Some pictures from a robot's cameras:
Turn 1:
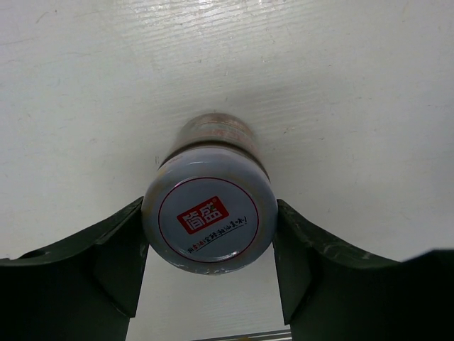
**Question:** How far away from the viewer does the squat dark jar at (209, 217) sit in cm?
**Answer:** 12.1 cm.

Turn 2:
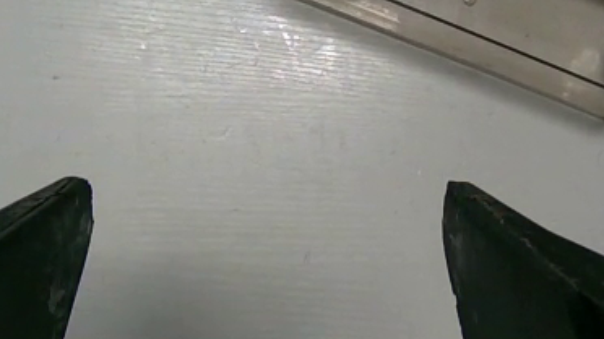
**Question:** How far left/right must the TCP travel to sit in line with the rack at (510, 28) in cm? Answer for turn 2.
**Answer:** Right: 14.1 cm.

